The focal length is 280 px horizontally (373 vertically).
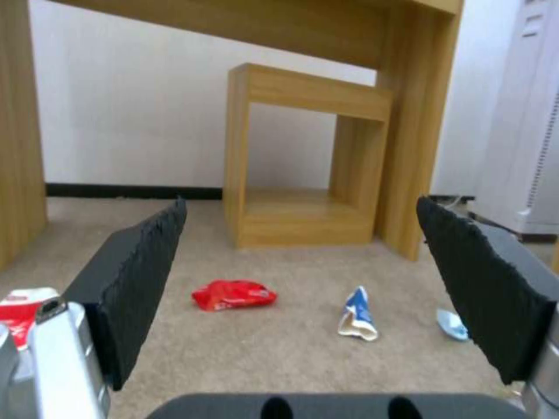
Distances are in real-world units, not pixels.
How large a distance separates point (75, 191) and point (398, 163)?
1.382m

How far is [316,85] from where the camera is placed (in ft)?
3.252

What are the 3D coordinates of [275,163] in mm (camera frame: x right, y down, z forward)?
(-7, -182, 1499)

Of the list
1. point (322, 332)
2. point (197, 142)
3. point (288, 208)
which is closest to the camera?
point (322, 332)

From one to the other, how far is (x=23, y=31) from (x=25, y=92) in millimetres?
133

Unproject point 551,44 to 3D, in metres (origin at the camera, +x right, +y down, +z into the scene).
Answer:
(1.255, -0.561, 1.262)

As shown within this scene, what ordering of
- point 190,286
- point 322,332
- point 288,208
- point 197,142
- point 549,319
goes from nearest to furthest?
point 549,319
point 322,332
point 190,286
point 288,208
point 197,142

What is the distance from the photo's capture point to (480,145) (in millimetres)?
1947

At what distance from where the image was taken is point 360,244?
1.169 m

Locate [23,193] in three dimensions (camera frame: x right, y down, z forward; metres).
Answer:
(-0.757, -0.034, 0.839)

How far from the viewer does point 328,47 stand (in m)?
1.187

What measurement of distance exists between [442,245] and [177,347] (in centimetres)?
59.9

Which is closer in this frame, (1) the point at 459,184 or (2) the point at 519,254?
(2) the point at 519,254

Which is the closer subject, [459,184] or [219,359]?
[219,359]

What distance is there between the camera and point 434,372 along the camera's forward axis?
0.606m

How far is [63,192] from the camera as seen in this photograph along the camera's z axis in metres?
1.221

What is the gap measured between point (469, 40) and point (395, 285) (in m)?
1.527

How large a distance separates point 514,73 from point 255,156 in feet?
4.448

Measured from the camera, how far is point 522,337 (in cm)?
7.4

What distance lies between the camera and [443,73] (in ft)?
3.110

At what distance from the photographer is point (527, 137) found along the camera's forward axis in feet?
4.427

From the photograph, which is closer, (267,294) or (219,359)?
(219,359)

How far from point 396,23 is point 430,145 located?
0.437 meters
